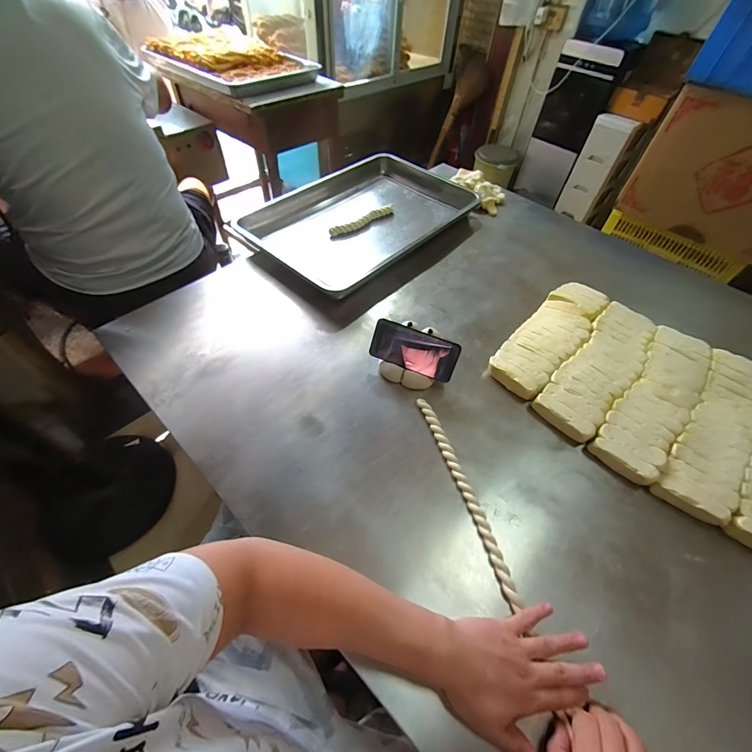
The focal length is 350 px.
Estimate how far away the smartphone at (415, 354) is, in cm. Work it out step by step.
Opposite edges: (373, 334), (455, 366)
True size across the line of sight ≈ 16.6 cm
Apparent size = sqrt((455 - 373)^2 + (366 - 334)^2) = 88 px
Depth = focal length * true size / apparent size = 350 * 16.6 / 88 = 66.0 cm
